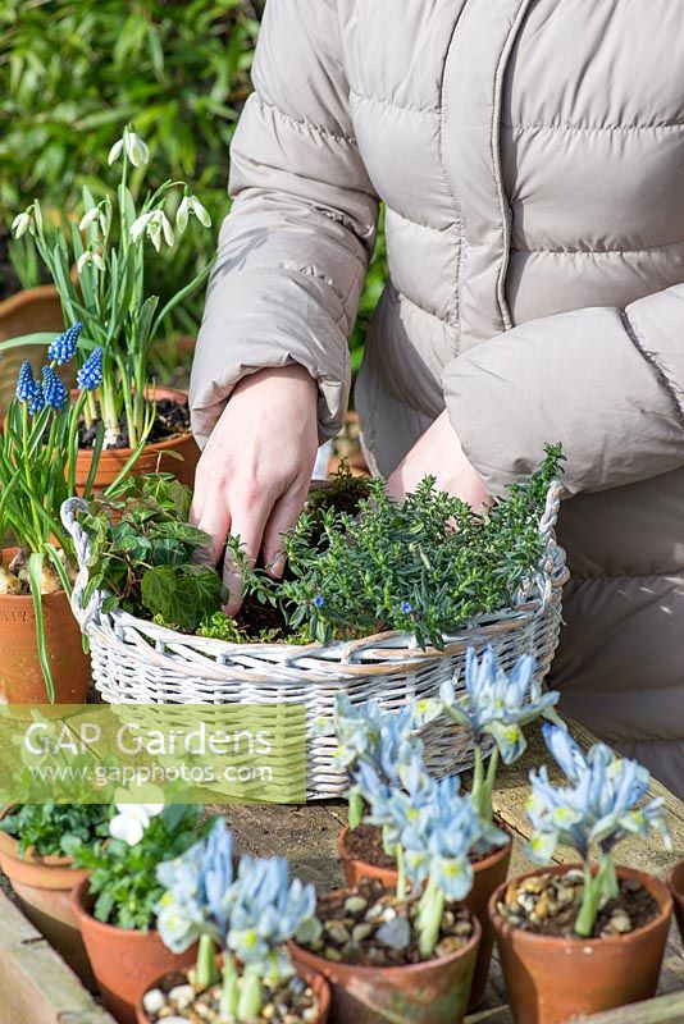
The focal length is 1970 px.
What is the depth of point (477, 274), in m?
1.508
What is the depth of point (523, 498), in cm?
135.3
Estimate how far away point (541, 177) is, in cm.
143.7
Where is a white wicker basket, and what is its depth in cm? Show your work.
Position in the image: (315, 664)
Opposite edges: (92, 668), (553, 649)
Span in the image = √((553 - 92)² + (668 - 649)²) = 461 px
Physical span ≈ 30.0 cm
Distance = focal length × physical span / span in the image = 1970 × 30.0 / 461 = 128.2 cm
